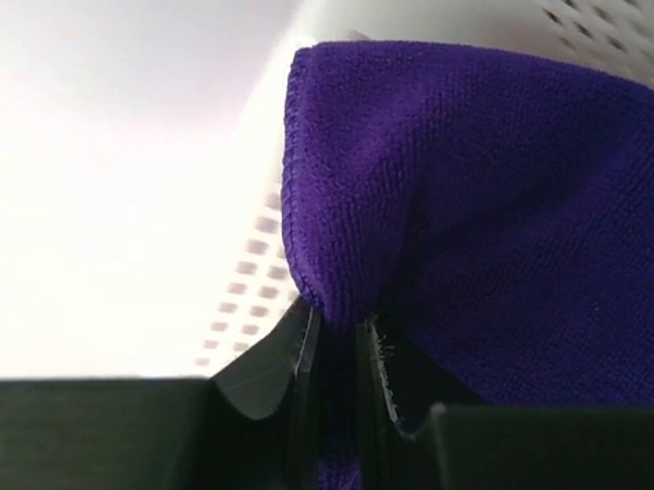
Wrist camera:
At what distance from the camera does the purple towel at (543, 225) appear, in meters?
Answer:
0.142
Compare the depth of the surface at (389, 389) and the surface at (429, 50). Which is farther?
Answer:
surface at (429, 50)
Work out how far the surface at (153, 125) is from the purple towel at (543, 225). Report lengths in meters.
Answer:
0.137
In this photo, does the surface at (127, 128) lie less than 0.41 m from the point the shot was taken from?
Answer:
Yes.
How far into the scene is the surface at (457, 232), counting from the camera, in meters?
Answer:
0.143
